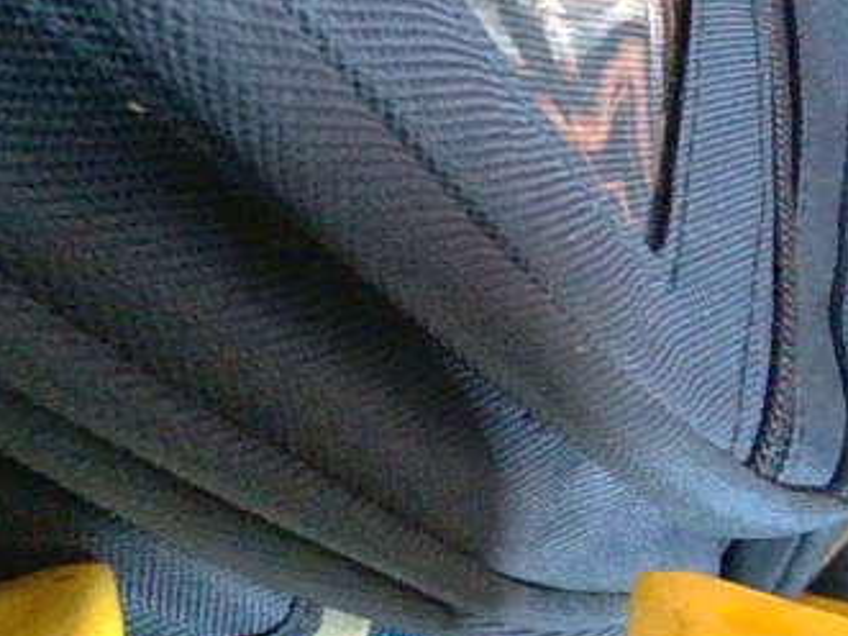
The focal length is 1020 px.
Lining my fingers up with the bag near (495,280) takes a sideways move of 1 cm to the right.
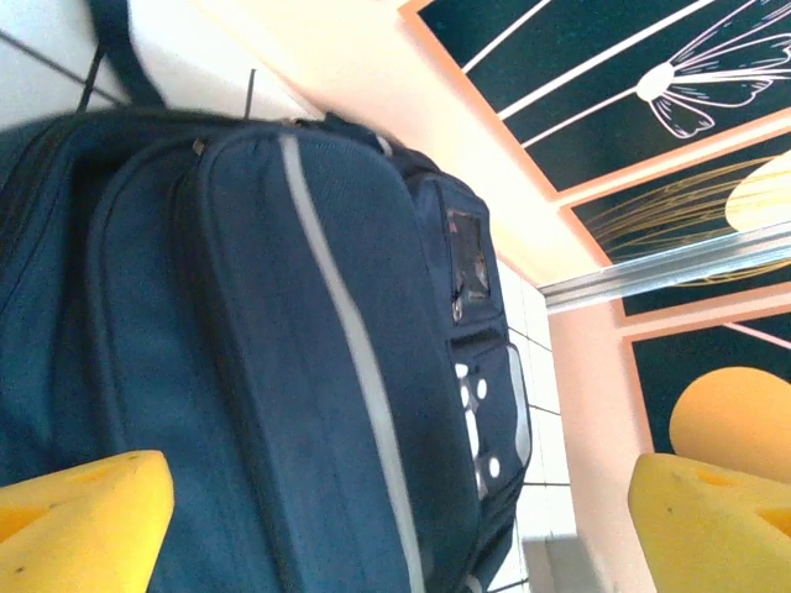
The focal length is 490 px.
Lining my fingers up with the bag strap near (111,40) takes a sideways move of 17 cm to the left.
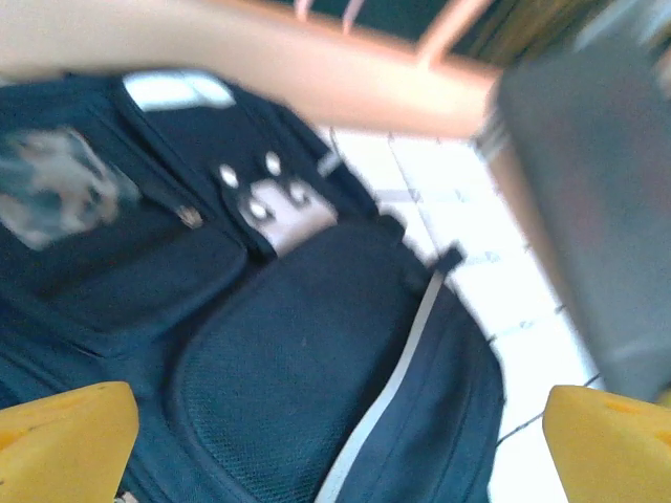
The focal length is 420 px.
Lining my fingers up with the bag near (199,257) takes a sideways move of 8 cm to the left.
